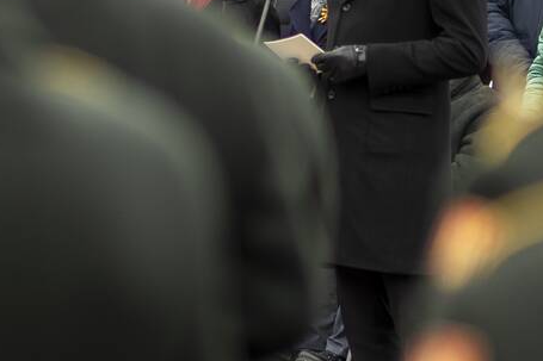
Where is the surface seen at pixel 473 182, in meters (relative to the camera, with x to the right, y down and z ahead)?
(0.29, 0.00, 7.15)

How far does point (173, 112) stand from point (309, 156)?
793 mm

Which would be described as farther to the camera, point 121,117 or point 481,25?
point 481,25

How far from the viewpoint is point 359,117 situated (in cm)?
1469

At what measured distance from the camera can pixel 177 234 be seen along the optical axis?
464cm

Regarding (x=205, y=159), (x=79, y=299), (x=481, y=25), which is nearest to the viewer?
(x=79, y=299)

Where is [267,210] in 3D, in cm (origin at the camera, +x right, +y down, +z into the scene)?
(-1, 4, 703)

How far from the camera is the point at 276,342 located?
697 cm

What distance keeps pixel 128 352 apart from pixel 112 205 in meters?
0.14

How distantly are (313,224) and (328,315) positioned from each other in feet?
35.7

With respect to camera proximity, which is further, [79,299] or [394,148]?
[394,148]

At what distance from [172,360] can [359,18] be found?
9.99m

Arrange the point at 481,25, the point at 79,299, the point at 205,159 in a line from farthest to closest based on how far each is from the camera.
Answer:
the point at 481,25
the point at 205,159
the point at 79,299

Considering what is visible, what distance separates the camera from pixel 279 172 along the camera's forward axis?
7.16 metres

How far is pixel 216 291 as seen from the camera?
4873mm

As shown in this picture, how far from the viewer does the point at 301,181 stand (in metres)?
7.65

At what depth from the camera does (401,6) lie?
14.5m

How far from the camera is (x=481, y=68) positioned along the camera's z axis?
14.4 metres

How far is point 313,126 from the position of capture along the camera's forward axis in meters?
7.81

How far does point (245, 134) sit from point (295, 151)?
42cm

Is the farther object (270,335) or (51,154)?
(270,335)

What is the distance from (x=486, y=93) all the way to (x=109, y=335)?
42.1ft

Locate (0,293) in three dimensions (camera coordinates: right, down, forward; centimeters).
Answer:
(-24, 10, 441)
